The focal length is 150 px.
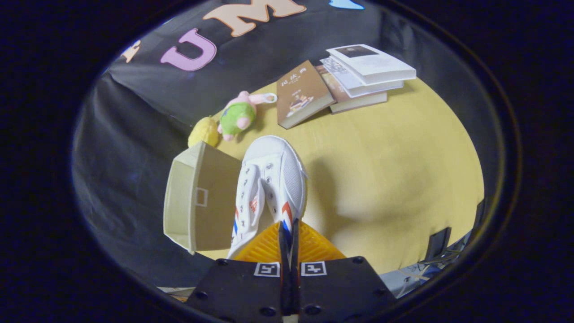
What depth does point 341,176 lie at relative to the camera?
302 mm

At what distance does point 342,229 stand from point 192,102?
1019 mm

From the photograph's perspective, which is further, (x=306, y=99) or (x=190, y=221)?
(x=306, y=99)

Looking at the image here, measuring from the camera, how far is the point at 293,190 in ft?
0.462

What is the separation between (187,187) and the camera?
382mm

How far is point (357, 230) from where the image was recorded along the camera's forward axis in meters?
0.250

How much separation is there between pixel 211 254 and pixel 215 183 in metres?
0.331

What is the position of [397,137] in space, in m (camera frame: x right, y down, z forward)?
(0.244, -0.076, 0.263)

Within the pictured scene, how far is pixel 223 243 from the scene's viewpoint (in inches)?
10.28

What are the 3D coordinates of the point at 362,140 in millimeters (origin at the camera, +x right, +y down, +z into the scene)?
(164, -70, 303)

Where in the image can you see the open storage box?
[197,197]

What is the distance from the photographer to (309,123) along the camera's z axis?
0.384 meters

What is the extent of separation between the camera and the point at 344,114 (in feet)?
1.125

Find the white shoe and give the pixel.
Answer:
(269, 184)

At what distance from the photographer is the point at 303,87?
0.359 m

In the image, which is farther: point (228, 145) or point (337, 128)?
point (228, 145)

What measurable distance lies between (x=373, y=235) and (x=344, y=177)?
15.5 centimetres

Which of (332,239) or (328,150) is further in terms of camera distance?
(328,150)

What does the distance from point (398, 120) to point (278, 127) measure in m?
0.342
